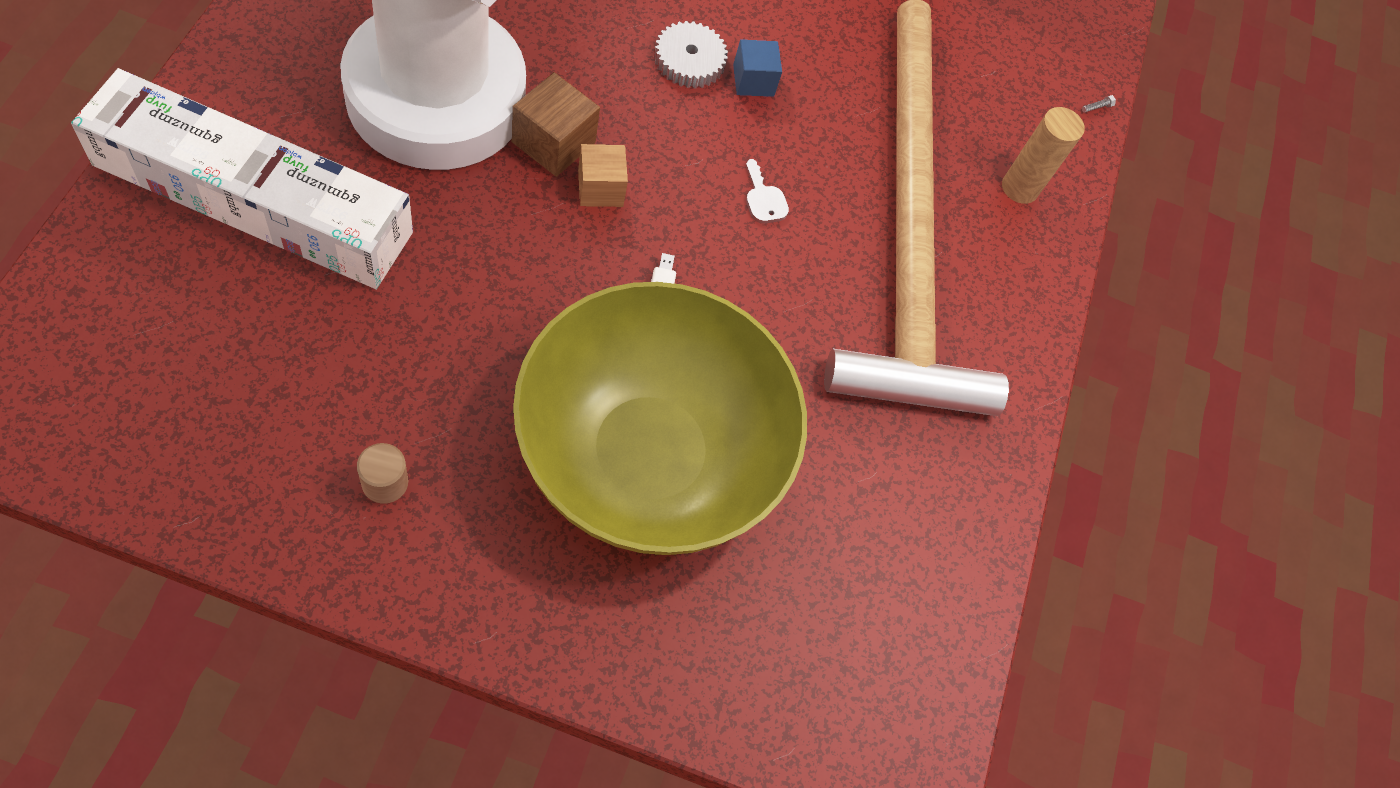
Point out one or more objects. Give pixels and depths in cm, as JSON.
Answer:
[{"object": "block", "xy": [554, 123], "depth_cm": 73.6}, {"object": "cube", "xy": [757, 68], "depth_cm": 79.8}]

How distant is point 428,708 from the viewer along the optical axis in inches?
54.28

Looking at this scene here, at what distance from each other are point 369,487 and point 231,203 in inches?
7.69

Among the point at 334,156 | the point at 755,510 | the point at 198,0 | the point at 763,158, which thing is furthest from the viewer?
the point at 198,0

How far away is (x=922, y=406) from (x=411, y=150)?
358 mm

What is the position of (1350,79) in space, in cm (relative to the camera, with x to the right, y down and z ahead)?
(116.0, -56.1, 208.9)

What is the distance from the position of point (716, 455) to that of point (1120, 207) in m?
1.40

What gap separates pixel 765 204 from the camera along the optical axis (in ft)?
2.56

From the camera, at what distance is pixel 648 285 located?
2.216 feet

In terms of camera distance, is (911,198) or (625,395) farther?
(911,198)

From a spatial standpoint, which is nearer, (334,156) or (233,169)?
(233,169)

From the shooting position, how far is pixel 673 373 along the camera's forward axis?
2.324ft

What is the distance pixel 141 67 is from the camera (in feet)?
5.55

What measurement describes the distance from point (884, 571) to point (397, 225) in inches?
13.91

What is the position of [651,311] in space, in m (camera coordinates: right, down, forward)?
(-0.029, -0.049, 0.692)

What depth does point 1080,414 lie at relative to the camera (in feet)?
5.57

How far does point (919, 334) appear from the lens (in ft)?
2.39

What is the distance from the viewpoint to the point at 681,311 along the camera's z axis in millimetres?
692
